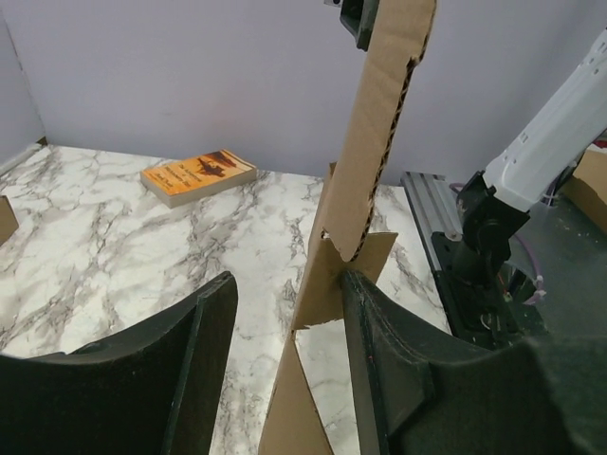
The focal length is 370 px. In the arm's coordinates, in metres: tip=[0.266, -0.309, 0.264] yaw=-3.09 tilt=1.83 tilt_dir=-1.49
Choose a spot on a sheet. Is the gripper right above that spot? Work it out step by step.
Sheet: at (327, 303)
Where the gripper would land: below the image
Offset right in the image ≈ 0.017 m
Offset up in the image ≈ 0.000 m
Image right, in the arm's axes = (cos(yaw), sin(yaw)) = (cos(-3.09), sin(-3.09)) = (-0.999, -0.052)
Image up, in the arm's axes = (-sin(yaw), cos(yaw)) = (0.052, -0.999)
Move = offset right × image right + offset up × image up = 0.017 × (-0.999, -0.052) + 0.000 × (0.052, -0.999) = (-0.017, -0.001) m
New position = tip + move = (0.266, -0.309) + (-0.017, -0.001) = (0.249, -0.310) m
Distance to move = √((-0.017)² + (-0.001)²) = 0.017 m
Lined up (within 0.02 m)? 0.017 < 0.02, so yes
